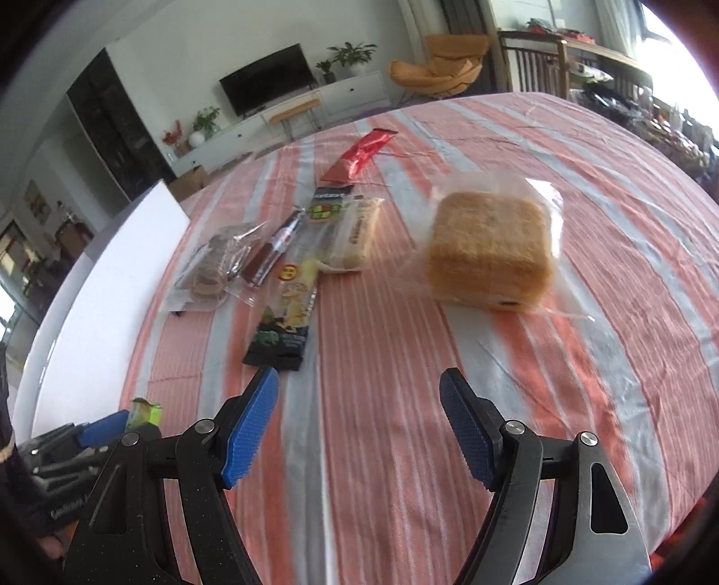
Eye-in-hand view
### If I'm looking through this camera, how far away is the spot at (361, 399)? Answer in inches. Round it. Digits only.
6

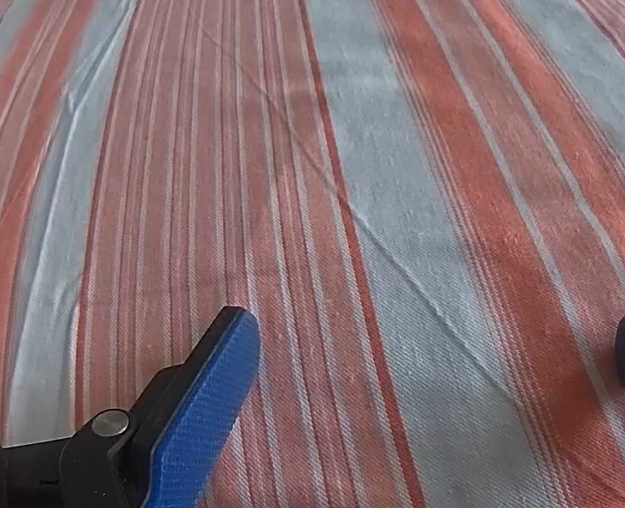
### If I'm looking through this camera, how far away is the spot at (30, 55)? Answer in inches. Round it. Digits only.
9

